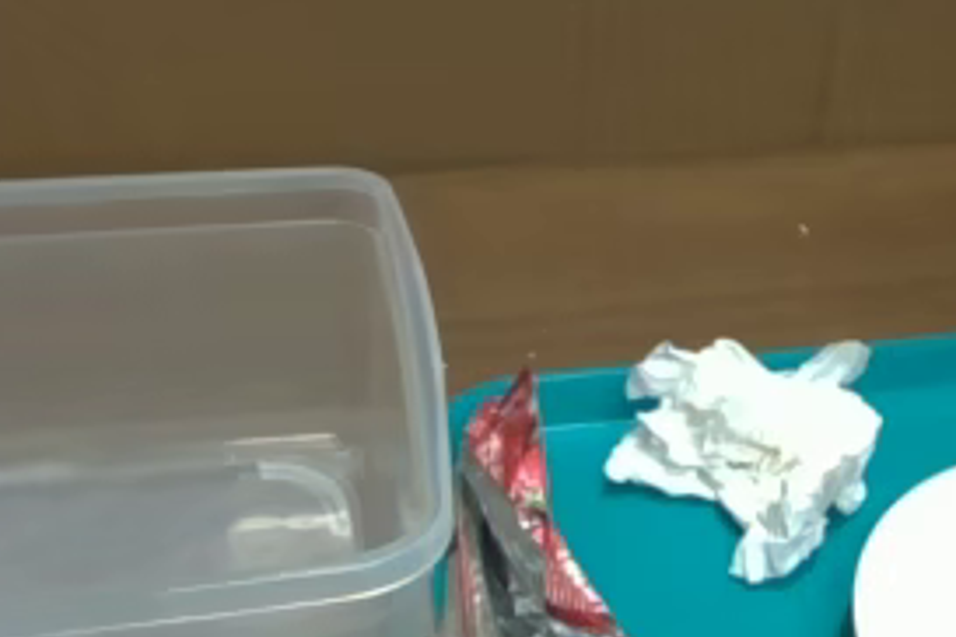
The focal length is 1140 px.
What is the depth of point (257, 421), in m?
0.389
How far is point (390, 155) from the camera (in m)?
0.611
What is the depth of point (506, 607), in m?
0.300
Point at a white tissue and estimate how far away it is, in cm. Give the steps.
Position in the image: (751, 442)
Endpoints: (611, 458), (866, 465)
Span in pixels = sqrt((866 - 611)^2 + (465 - 458)^2) = 255 px
Real span: about 8.3 cm
Depth = focal length * real span / span in pixels = 1140 * 8.3 / 255 = 37.1 cm
